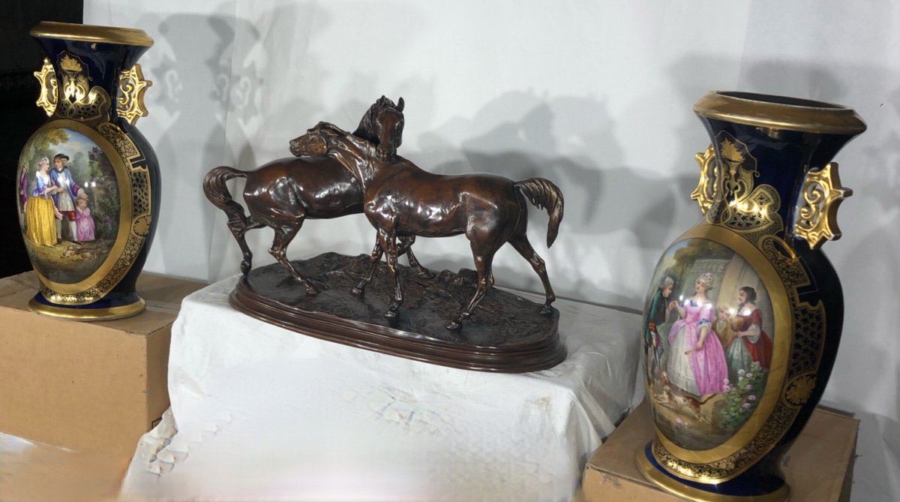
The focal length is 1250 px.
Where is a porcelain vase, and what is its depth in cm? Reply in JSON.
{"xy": [88, 173], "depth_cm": 211.5}
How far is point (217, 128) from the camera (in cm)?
255.8
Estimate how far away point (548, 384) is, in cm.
191.9
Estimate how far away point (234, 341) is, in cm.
213.2
